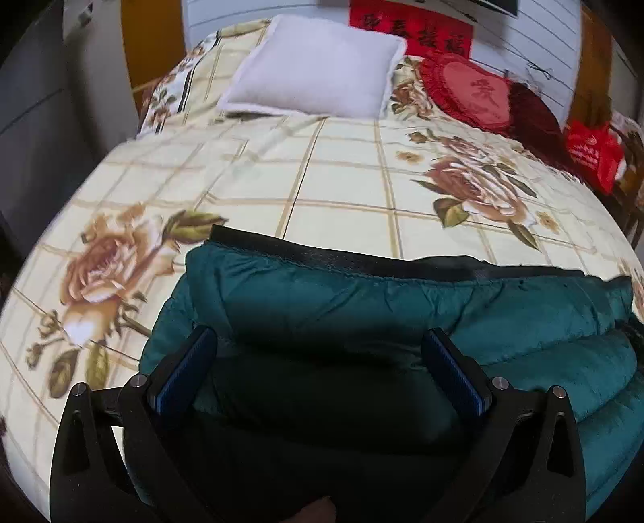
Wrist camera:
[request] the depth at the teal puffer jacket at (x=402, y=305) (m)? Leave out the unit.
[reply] 0.11
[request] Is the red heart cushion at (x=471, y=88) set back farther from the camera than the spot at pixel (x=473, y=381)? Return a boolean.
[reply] true
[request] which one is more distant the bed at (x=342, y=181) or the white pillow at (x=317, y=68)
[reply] white pillow
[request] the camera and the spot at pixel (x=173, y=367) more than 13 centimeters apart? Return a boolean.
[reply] false
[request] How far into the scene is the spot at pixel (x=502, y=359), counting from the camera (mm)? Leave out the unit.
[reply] 108
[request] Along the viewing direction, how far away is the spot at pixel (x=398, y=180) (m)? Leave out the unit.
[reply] 0.30
